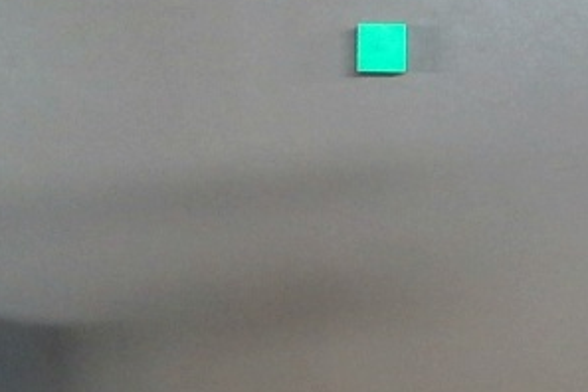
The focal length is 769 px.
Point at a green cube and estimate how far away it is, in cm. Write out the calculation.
Location: (385, 46)
Endpoints: (355, 49), (409, 49)
Size in the image = 409 - 355 = 54 px
Real size ≈ 3.9 cm
Depth = focal length * real size / size in the image = 769 * 3.9 / 54 = 55.5 cm
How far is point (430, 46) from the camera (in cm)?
58.3
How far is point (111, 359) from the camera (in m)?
0.637
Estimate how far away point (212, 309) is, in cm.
62.6
